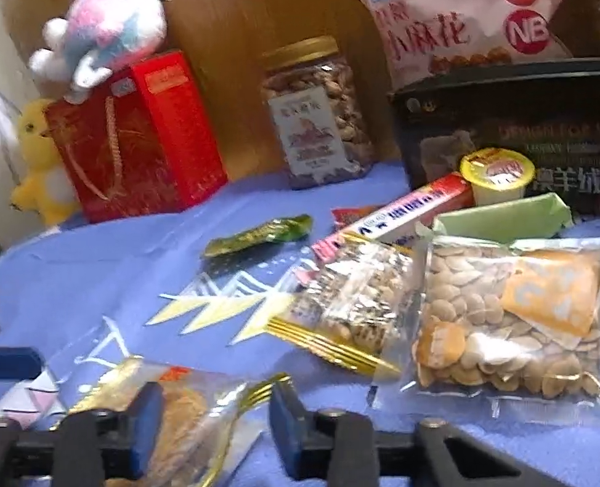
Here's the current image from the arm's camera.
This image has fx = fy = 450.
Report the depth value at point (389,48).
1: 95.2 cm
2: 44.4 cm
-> 2
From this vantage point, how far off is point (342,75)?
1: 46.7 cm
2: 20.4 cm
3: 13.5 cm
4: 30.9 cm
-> 1
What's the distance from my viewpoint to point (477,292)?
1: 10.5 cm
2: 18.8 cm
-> 2
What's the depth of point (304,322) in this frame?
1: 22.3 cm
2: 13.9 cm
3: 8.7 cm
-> 1
